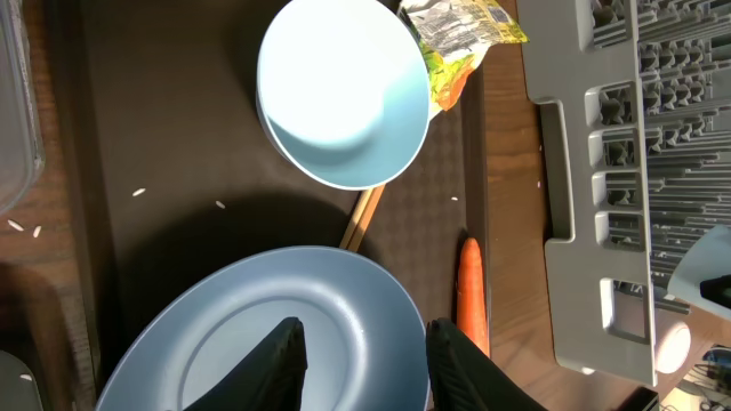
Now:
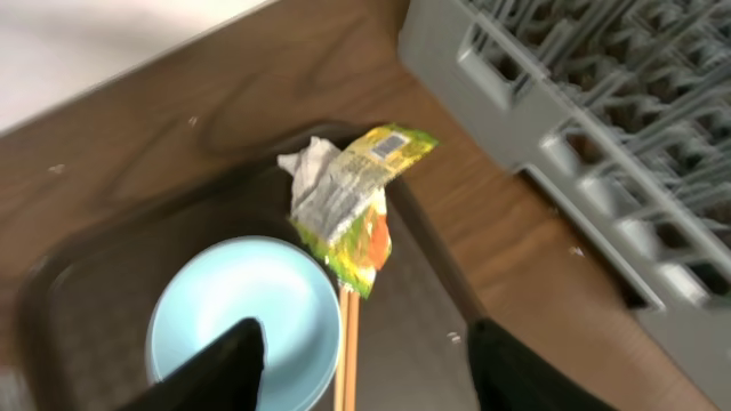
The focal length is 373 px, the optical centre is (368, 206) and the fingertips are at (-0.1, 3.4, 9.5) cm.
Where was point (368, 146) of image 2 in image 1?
[484, 4]
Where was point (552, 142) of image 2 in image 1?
[592, 93]
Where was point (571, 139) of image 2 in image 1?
[602, 101]
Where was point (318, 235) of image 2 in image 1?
[432, 48]
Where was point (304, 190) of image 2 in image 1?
[412, 5]
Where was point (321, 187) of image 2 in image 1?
[436, 11]
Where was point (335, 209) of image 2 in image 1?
[452, 36]
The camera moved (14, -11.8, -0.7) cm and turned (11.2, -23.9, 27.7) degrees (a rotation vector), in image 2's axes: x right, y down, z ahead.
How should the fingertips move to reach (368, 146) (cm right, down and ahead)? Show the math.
In image 1: (484, 4)
Lens distortion: small
Without the rotation = (484, 4) rotated by (-11.2, 23.9, -27.7) degrees = (550, -7)
Shift in x = 550 - 368 = 182 px
Pixels from centre = 550 - 368 = 182 px
Depth = (focal length * move right - pixels from centre * move ahead) / shift = (373 * 14 - 182 * (-0.7)) / 182 = (5222 - (-127.4)) / 182 = 5349.4 / 182 = 29.4 cm
Right of the camera = (x - centre x) * depth / focal length = (368 - 368) * 29.4 / 373 = 0.0 cm
Down from the camera = (y - centre y) * depth / focal length = (146 - 206) * 29.4 / 373 = -4.7 cm
From the fingertips = (right, down, depth) - fingertips = (0.0, -4.7, 29.4) - (-0.1, 3.4, 9.5) = (0.1, -8.1, 19.9) cm
Between the fingers? no
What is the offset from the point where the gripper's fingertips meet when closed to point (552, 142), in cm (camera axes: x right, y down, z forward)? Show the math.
In image 1: (592, 93)
Lens distortion: small
Without the rotation = (592, 93) rotated by (-11.2, 23.9, -27.7) degrees = (748, -21)
Shift in x = 748 - 552 = 196 px
Pixels from centre = 748 - 368 = 380 px
Depth = (focal length * move right - pixels from centre * move ahead) / shift = (373 * 14 - 380 * (-0.7)) / 196 = (5222 - (-266)) / 196 = 5488 / 196 = 28.0 cm
Right of the camera = (x - centre x) * depth / focal length = (552 - 368) * 28.0 / 373 = 13.8 cm
Down from the camera = (y - centre y) * depth / focal length = (142 - 206) * 28.0 / 373 = -4.8 cm
From the fingertips = (right, down, depth) - fingertips = (13.8, -4.8, 28.0) - (-0.1, 3.4, 9.5) = (13.9, -8.2, 18.5) cm
Between the fingers? no
